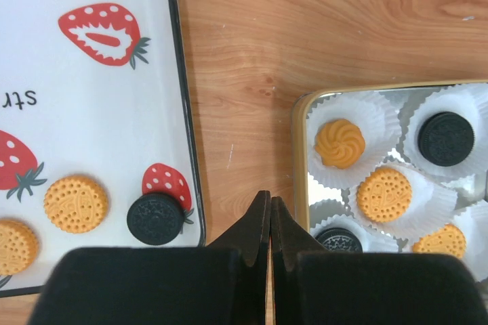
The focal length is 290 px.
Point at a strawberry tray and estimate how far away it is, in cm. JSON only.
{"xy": [85, 106], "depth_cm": 23.6}
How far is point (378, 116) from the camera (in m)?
0.254
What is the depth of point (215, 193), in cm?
26.0
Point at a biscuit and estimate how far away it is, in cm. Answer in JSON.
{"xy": [7, 240], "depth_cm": 23.9}
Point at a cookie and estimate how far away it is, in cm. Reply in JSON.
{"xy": [75, 196], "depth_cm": 23.7}
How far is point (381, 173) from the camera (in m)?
0.257
